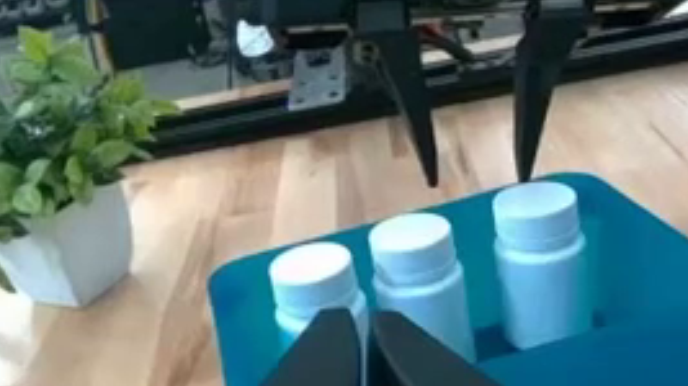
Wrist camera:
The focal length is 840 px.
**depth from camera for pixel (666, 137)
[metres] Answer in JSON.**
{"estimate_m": 0.532}

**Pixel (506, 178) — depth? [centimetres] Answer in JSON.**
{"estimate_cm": 52.3}

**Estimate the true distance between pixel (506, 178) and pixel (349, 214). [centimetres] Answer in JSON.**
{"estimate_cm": 9.9}

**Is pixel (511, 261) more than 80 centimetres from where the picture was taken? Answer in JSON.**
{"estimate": false}

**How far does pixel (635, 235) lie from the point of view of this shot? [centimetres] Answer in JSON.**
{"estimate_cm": 33.7}

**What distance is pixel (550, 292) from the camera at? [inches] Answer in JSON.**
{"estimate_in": 13.1}

